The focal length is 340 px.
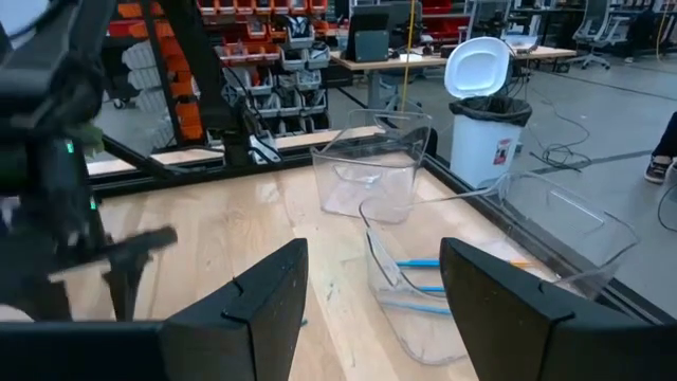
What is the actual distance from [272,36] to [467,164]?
1.46m

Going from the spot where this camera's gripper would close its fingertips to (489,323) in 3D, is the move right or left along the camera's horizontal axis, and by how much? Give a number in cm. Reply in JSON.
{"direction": "right", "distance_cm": 2.3}

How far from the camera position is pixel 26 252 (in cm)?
27.1

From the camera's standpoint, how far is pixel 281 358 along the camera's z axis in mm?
77

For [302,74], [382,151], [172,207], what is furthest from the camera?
[302,74]

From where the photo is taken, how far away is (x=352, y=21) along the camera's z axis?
7.230 ft

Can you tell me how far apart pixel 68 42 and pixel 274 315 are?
14.92 inches

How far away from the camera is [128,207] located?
1.995 feet

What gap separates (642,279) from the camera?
1.56m

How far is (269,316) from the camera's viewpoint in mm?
68

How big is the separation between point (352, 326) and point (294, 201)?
0.950 feet

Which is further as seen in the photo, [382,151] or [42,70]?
[382,151]

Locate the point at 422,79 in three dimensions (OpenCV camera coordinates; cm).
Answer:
(118.0, -161.7, 493.2)

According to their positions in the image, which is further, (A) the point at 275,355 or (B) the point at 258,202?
(B) the point at 258,202

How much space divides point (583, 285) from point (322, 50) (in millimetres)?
2189

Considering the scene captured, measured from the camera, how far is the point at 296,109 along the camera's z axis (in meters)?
2.37

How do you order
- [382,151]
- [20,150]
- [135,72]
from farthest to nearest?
1. [135,72]
2. [382,151]
3. [20,150]

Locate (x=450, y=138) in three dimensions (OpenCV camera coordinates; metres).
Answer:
(0.942, -0.465, 2.949)

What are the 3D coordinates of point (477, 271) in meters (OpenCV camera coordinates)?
(0.033, 0.019, 0.082)

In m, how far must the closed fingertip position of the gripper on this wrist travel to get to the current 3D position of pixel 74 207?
0.31

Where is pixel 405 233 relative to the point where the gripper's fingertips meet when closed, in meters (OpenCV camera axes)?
(0.089, 0.045, 0.417)

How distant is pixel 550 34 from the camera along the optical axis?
512.8 centimetres

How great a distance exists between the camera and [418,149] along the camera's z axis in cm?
75.3

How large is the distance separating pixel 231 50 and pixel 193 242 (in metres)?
1.95

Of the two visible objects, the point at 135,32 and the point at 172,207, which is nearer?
the point at 172,207

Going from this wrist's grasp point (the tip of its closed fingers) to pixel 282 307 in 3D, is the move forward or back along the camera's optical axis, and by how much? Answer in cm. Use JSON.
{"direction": "back", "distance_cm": 3.3}

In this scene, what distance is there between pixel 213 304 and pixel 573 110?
15.229 ft
